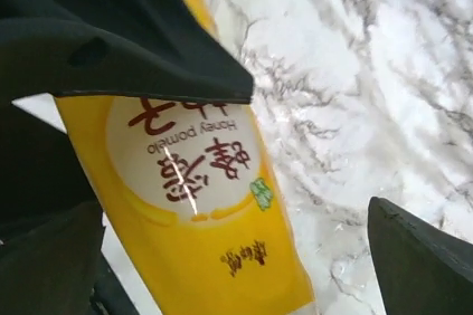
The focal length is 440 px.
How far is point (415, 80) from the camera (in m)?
0.36
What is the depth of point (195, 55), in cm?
13.4
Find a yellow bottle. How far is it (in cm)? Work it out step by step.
Location: (179, 172)
Edges: (143, 279), (288, 221)
Apparent span = sqrt((288 - 143)^2 + (279 - 221)^2) = 156 px
True span ≈ 5.0 cm
Distance from the camera = focal length * true span / apparent span = 440 * 5.0 / 156 = 14.1 cm
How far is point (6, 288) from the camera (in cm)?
8.9
